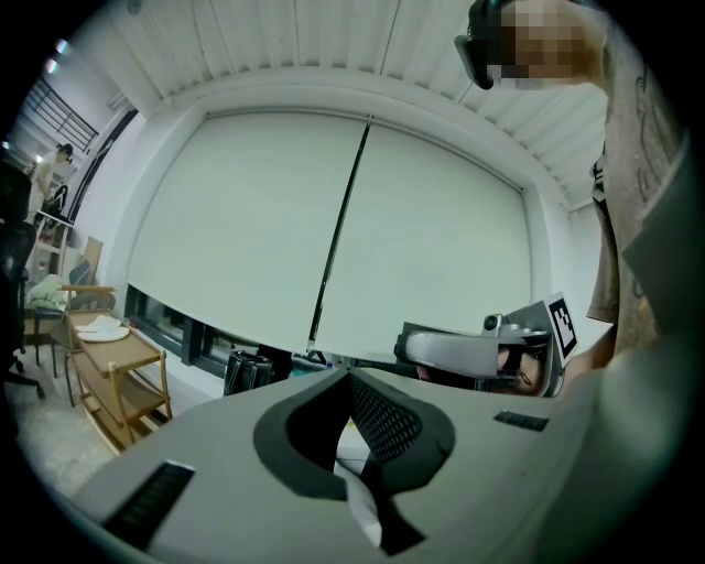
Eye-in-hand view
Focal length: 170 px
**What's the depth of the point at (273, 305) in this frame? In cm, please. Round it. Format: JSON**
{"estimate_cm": 83}

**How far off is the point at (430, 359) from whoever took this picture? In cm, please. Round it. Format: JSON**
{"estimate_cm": 11}

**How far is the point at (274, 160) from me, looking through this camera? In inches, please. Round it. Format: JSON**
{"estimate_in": 37}

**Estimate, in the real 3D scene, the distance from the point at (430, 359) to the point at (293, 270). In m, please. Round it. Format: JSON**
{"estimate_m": 0.85}

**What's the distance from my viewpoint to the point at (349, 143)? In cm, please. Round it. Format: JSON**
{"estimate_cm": 101}

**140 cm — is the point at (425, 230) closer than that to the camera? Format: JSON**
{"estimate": true}

